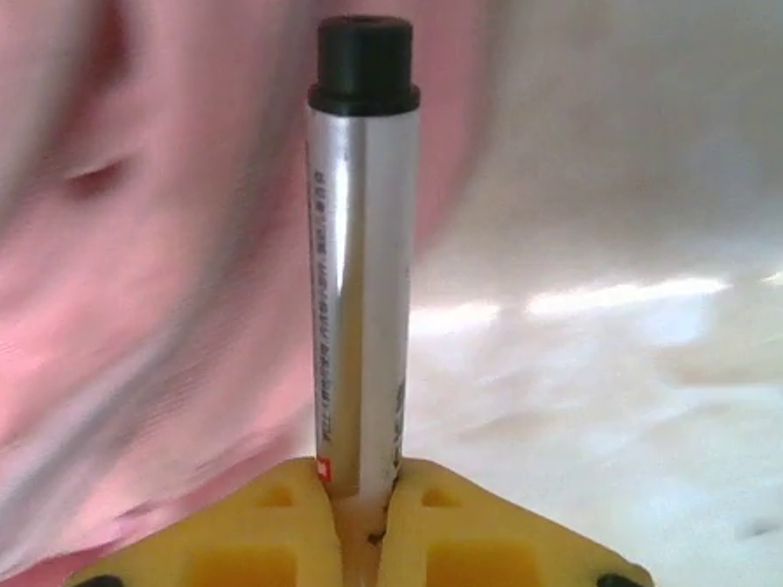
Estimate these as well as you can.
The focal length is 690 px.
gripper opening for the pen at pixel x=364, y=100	10 mm.
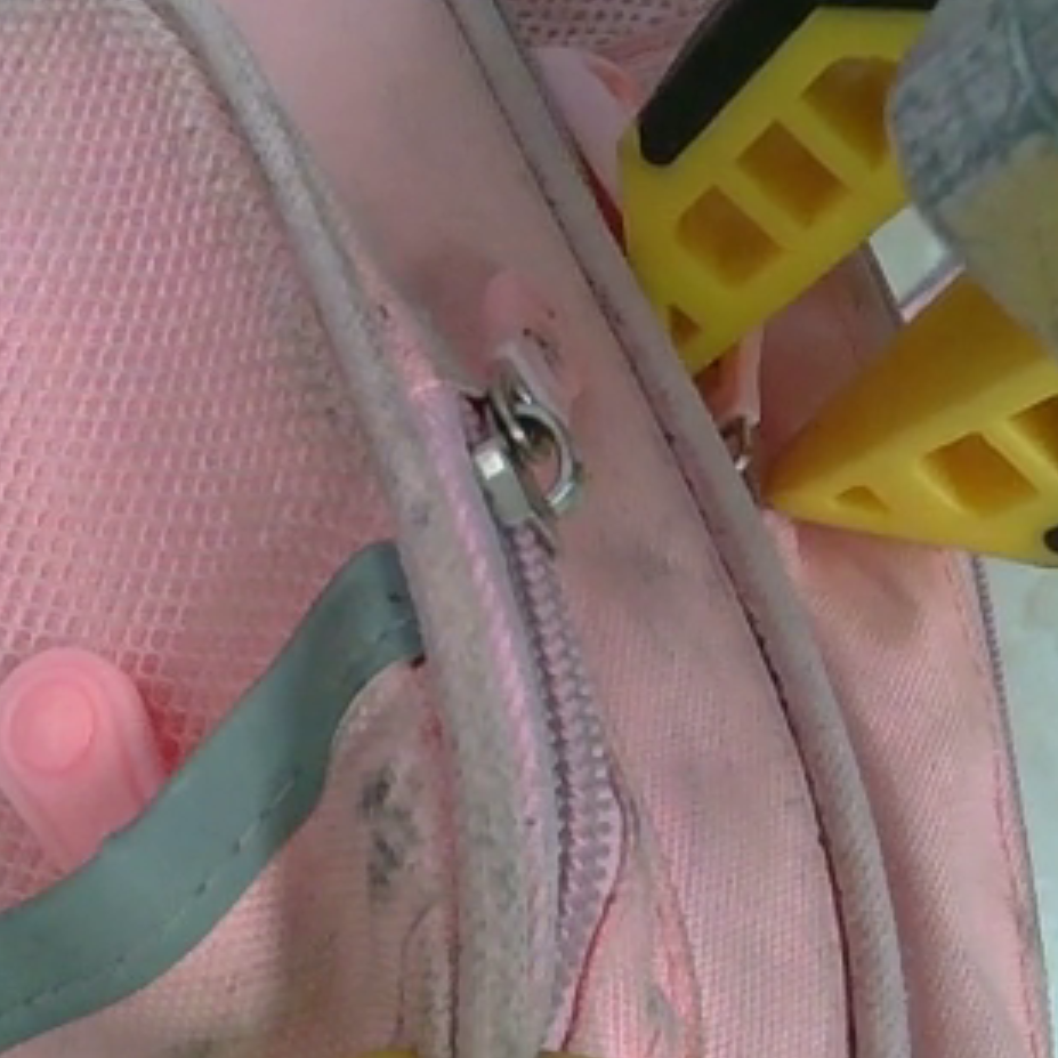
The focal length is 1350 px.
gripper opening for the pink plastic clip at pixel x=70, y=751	14 mm.
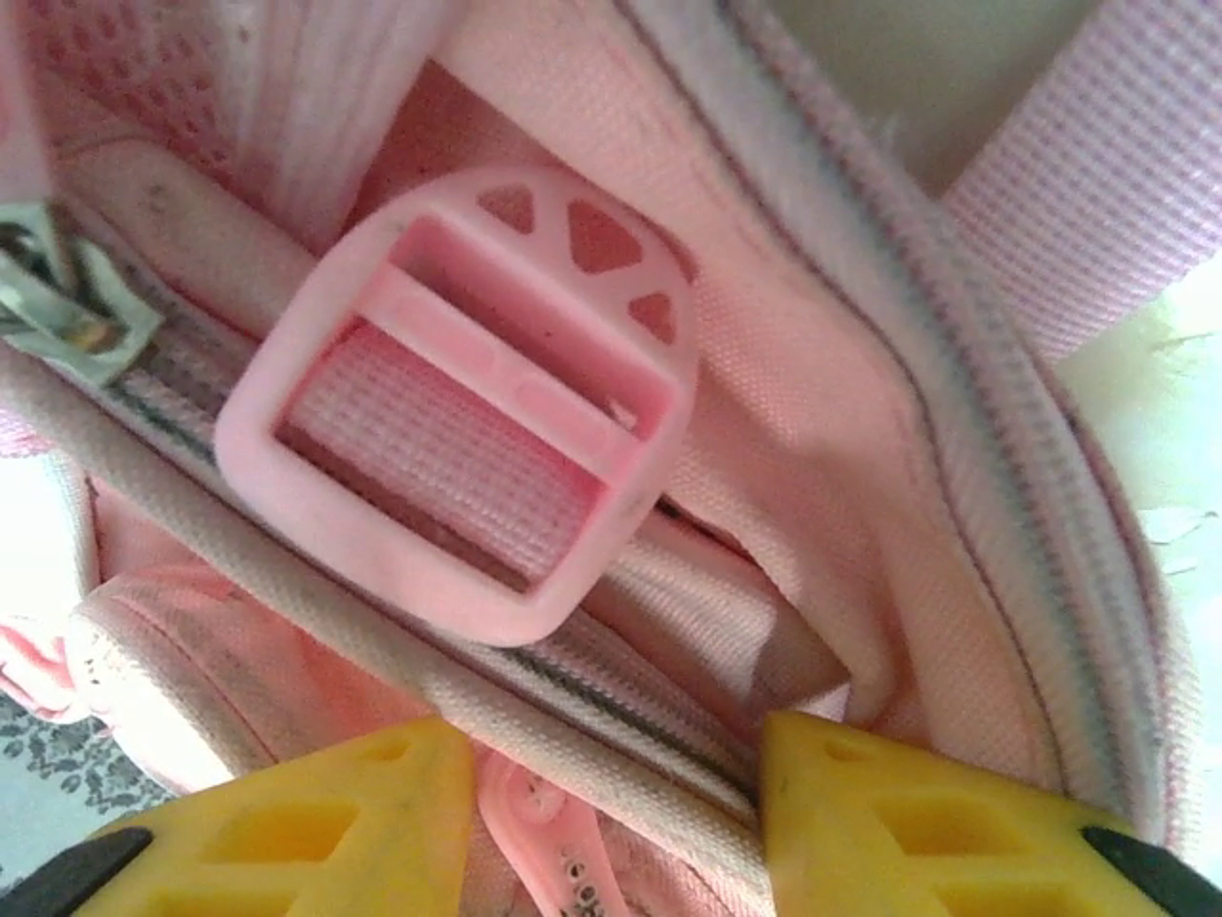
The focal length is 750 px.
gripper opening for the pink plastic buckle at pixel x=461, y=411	33 mm.
